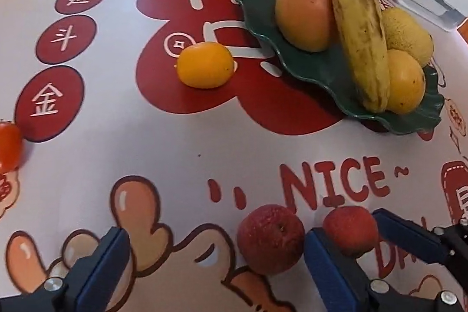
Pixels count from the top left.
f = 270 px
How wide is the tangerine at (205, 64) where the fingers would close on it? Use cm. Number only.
3.8
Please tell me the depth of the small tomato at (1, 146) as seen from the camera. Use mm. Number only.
115
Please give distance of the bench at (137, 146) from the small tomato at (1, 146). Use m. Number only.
0.083
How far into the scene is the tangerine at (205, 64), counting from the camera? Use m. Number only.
0.153
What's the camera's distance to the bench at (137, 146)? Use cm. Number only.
15.1
